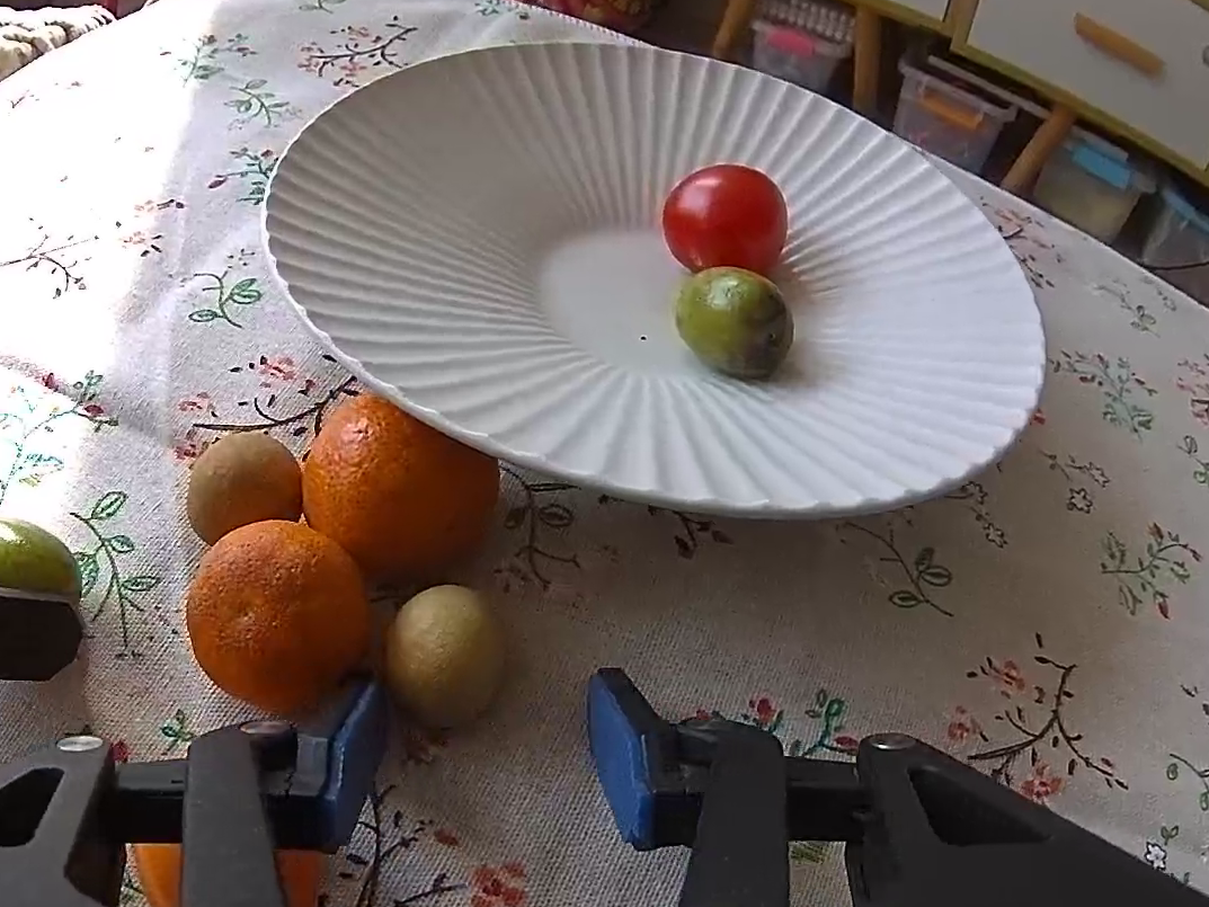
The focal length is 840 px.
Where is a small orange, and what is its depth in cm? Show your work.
Pixel: (278, 611)
Edge pixels: (209, 677), (343, 550)
Apparent size = √((343 - 209)² + (677 - 550)²) = 185 px
True size ≈ 3.5 cm
Depth = focal length × true size / apparent size = 840 × 3.5 / 185 = 15.9 cm
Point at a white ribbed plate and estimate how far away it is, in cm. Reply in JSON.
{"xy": [461, 224], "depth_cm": 23.2}
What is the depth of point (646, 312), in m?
0.229
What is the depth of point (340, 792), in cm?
9.5
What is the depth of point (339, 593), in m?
0.152
